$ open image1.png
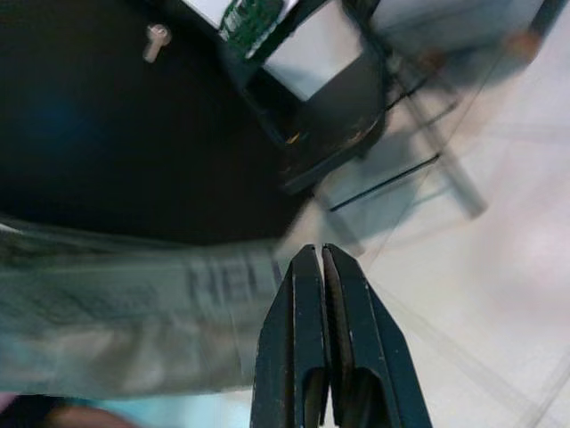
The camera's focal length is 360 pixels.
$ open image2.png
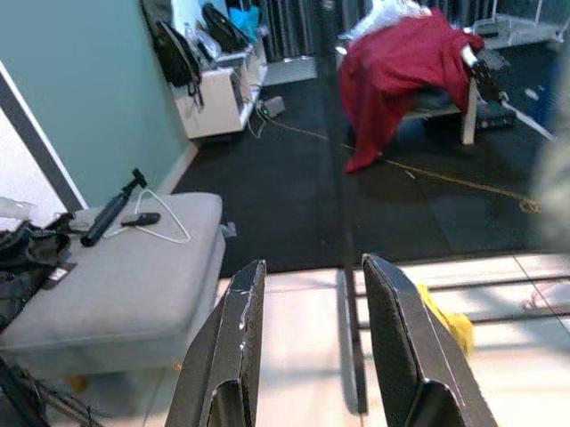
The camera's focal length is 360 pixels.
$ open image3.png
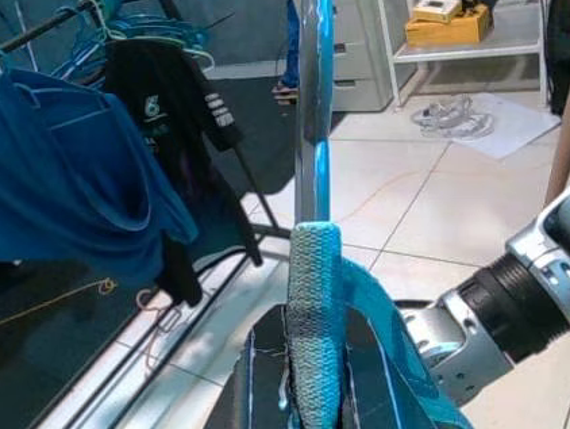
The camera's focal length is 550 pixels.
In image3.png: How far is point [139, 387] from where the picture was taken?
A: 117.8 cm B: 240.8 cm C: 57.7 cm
A
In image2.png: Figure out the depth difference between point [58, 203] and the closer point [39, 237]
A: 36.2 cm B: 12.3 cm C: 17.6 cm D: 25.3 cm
D
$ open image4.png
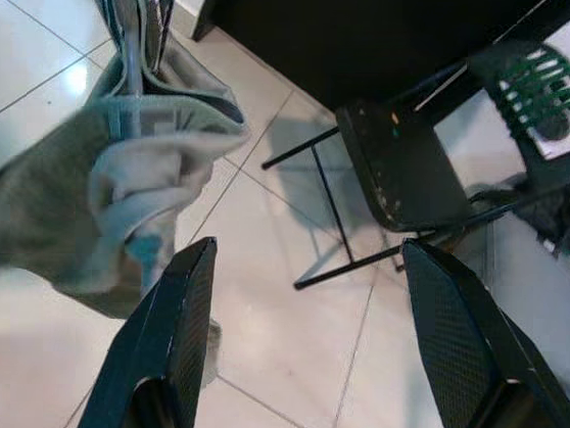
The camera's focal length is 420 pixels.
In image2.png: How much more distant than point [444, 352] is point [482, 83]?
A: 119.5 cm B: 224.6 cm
A
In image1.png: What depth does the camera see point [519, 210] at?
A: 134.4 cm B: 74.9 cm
B
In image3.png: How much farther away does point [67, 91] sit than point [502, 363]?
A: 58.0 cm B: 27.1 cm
A
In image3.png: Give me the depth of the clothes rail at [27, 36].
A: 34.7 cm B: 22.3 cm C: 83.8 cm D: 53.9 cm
C
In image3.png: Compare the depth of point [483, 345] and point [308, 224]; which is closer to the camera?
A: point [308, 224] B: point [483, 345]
A
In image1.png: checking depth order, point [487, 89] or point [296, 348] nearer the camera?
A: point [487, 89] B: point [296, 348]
B
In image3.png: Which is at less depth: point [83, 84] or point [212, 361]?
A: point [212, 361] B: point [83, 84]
B
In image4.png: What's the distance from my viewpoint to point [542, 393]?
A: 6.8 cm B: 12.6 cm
A
